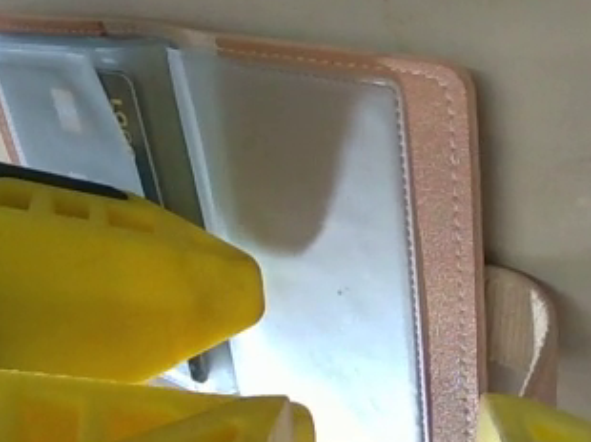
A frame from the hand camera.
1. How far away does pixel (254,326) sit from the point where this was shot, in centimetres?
Approximately 18.5cm
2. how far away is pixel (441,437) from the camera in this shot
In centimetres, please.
Approximately 16.0cm
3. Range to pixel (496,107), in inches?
Approximately 4.8in
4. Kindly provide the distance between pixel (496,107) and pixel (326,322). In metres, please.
Approximately 0.066m
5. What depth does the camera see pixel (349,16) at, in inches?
Approximately 5.3in
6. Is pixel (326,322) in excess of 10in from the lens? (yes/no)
No
